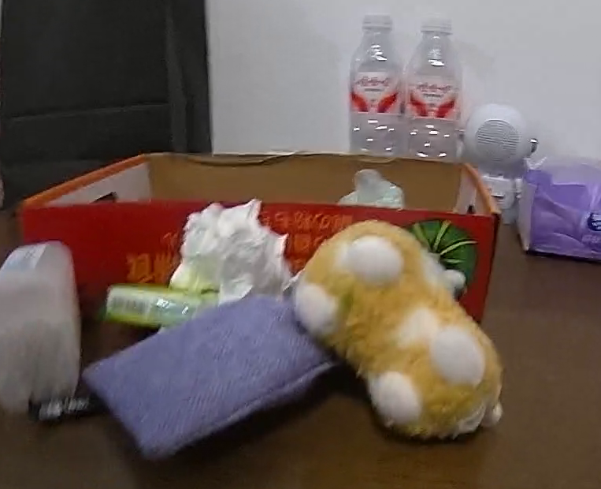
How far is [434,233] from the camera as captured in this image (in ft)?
1.131

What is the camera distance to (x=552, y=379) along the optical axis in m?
0.295

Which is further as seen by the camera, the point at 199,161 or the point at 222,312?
the point at 199,161

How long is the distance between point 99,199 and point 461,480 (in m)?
0.403

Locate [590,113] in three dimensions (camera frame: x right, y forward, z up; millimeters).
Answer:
(349, 650, 178)

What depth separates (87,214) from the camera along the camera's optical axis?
15.03 inches

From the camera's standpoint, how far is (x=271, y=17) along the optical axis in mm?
700

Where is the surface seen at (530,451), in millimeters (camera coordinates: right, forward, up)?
(103, 234, -88)

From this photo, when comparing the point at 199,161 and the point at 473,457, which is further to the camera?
the point at 199,161

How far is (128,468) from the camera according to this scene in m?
0.223

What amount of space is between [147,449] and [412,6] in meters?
0.620

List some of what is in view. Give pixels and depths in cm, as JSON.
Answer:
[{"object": "green packet", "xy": [150, 307], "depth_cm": 31.8}, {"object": "yellow plush toy", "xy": [399, 327], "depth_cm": 23.3}, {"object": "pale green wad", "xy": [375, 188], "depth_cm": 46.5}]

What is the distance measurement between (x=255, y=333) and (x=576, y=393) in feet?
0.569

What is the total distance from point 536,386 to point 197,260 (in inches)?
7.86

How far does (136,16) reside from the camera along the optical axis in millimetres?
613

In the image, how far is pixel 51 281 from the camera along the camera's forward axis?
259 millimetres

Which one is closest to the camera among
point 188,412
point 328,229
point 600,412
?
point 188,412

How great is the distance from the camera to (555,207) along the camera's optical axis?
0.499 metres
